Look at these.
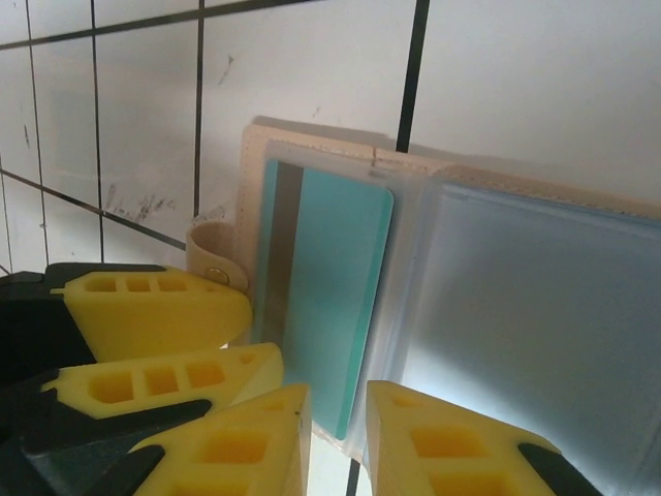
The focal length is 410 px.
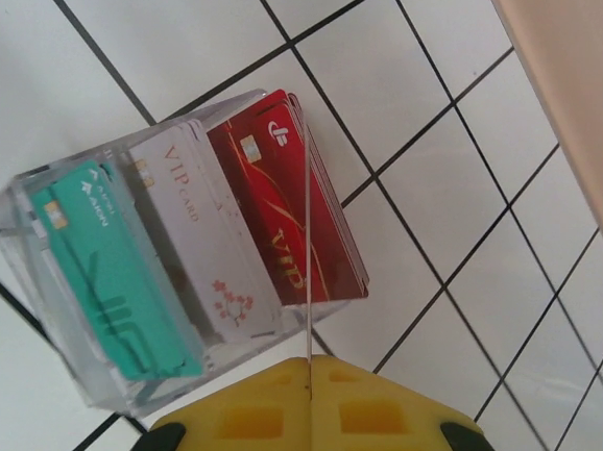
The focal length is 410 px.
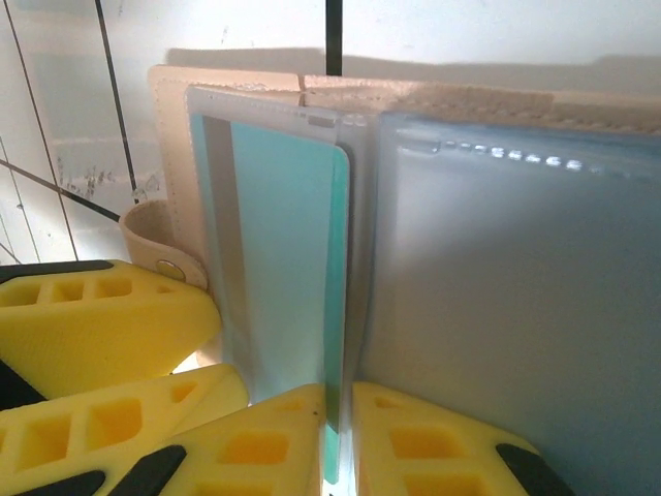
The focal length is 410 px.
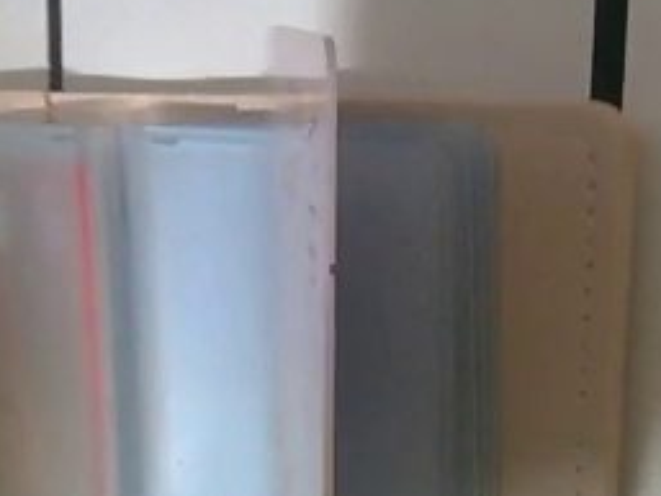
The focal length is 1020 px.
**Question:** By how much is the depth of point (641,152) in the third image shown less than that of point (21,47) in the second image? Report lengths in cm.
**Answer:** 14.0

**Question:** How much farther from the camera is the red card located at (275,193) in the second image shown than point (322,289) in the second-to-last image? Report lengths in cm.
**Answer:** 8.7

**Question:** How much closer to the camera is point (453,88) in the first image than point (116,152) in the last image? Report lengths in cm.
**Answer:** 5.0

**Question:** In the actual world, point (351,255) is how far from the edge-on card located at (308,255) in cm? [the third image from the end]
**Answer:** 1.8

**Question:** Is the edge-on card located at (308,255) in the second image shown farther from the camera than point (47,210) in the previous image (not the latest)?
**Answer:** No

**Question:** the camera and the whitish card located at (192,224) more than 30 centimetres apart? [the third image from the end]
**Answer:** No

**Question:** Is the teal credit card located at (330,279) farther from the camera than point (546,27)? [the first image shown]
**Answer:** Yes

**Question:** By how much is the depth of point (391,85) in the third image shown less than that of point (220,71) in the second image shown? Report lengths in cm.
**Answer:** 16.0

